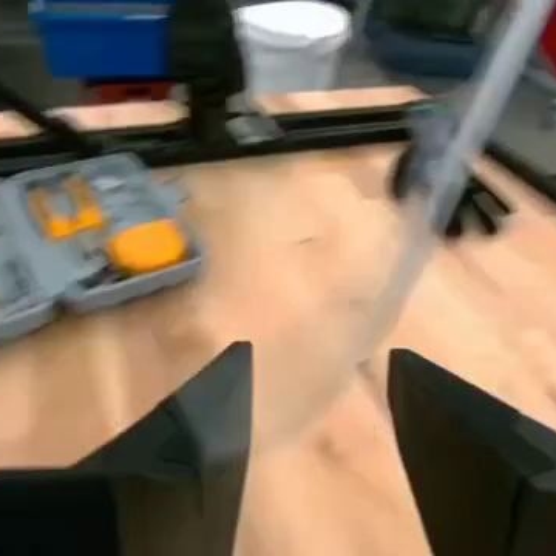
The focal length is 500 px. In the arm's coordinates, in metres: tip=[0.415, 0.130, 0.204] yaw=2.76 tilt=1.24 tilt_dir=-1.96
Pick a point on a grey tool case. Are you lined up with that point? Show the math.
Grey tool case: pixel (14, 255)
Spot straight below the gripper: below the image
Error right in the image: about -0.222 m
Error up in the image: about 0.257 m
Image right, in the arm's axes = (cos(yaw), sin(yaw)) = (cos(2.76), sin(2.76)) = (-0.928, 0.372)
Image up, in the arm's axes = (-sin(yaw), cos(yaw)) = (-0.372, -0.928)
Move = error right * image right + error up * image up = -0.222 * (-0.928, 0.372) + 0.257 * (-0.372, -0.928) = (0.110, -0.321) m
New position = tip + move = (0.415, 0.130) + (0.110, -0.321) = (0.525, -0.191) m
Length of the move = sqrt(0.110^2 + (-0.321)^2) = 0.339 m
Lined up (within 0.02 m)? 0.339 >= 0.02, so no
